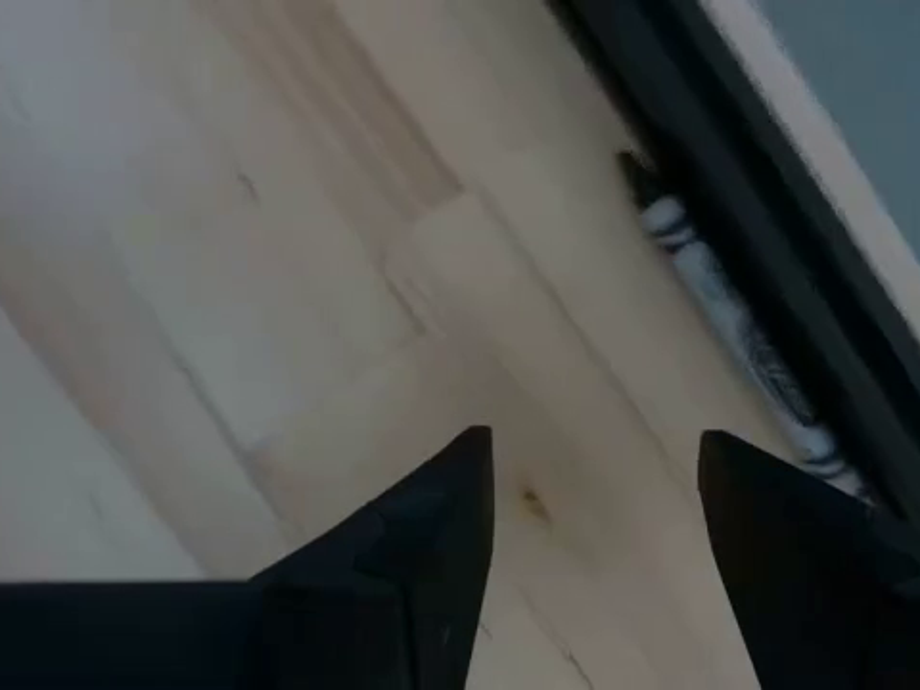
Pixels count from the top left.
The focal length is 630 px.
Operator: Is a small rightward camera yaw a good way to centre the black frame rail at (x=827, y=288)?
Robot: yes
Operator: Which border of the frame, left or right, lies furthest from the black frame rail at (x=827, y=288)?
Robot: left
